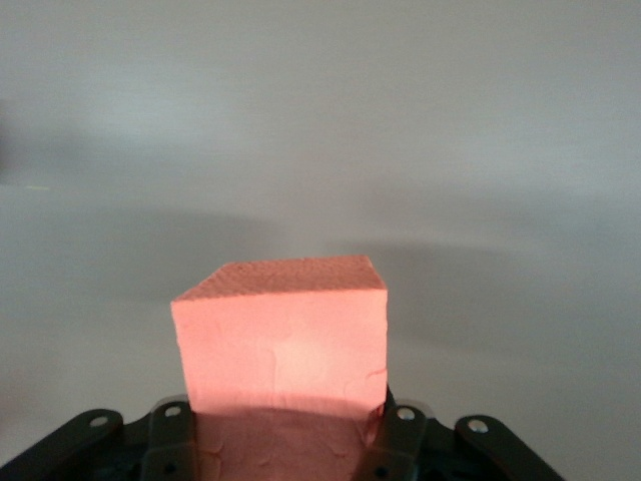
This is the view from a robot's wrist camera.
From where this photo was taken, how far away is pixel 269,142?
About 268mm.

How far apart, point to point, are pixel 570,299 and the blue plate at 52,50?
No blue plate visible.

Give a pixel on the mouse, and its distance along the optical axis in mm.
Not in this picture.

